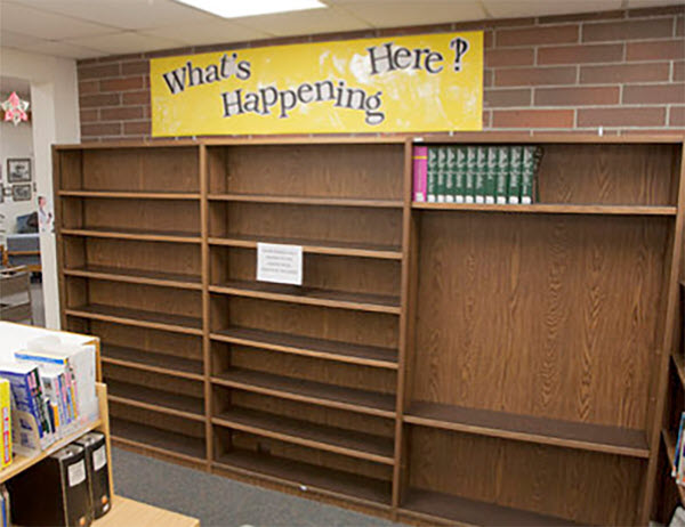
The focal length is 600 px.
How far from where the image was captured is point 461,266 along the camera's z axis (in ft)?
9.91

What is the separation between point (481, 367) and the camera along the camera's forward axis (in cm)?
306

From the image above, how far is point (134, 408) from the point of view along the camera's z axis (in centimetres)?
408

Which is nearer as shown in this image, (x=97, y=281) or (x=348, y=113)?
(x=348, y=113)

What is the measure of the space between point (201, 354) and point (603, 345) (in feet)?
7.68

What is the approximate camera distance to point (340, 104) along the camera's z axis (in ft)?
10.5

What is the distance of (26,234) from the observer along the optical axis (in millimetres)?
8430

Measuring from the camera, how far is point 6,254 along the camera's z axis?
740 centimetres

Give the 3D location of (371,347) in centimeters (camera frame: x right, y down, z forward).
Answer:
(16, 46, 326)

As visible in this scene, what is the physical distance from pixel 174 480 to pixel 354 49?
2.61 meters

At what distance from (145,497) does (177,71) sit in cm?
247

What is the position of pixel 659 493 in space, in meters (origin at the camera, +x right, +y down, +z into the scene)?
(1.51, 1.10, 2.85)

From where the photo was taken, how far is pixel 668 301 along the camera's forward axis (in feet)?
8.09

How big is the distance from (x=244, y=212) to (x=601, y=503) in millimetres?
2445

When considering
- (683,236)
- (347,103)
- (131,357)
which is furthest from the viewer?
(131,357)

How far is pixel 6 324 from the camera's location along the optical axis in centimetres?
213

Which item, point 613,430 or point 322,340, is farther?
point 322,340

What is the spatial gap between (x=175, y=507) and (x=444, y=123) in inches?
96.9

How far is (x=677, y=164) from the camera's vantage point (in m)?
2.52

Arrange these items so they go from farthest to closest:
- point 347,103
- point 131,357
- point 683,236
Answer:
point 131,357
point 347,103
point 683,236

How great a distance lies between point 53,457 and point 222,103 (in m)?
2.29

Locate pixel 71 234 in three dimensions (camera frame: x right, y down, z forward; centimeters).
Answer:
(-176, -19, 387)

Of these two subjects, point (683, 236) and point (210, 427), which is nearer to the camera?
point (683, 236)
